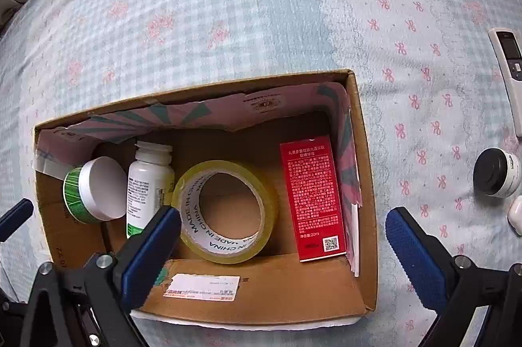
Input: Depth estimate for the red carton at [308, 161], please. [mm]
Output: 194 mm
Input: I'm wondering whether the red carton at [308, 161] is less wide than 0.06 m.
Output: yes
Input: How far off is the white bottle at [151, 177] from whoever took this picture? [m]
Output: 0.206 m
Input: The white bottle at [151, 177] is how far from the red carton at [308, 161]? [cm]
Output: 14.6 cm
